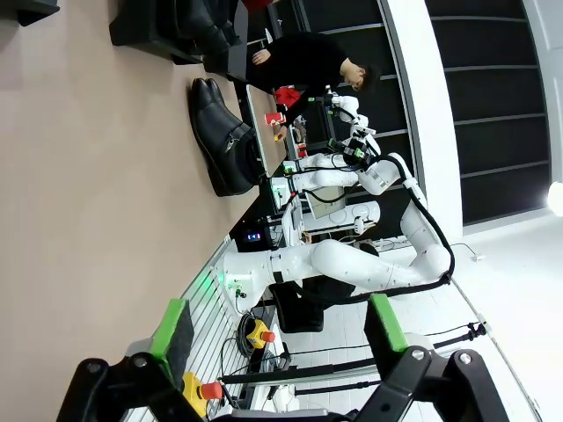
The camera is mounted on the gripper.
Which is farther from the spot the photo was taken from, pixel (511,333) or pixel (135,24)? pixel (511,333)
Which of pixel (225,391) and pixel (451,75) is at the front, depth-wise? pixel (225,391)
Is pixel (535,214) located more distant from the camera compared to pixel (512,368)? yes
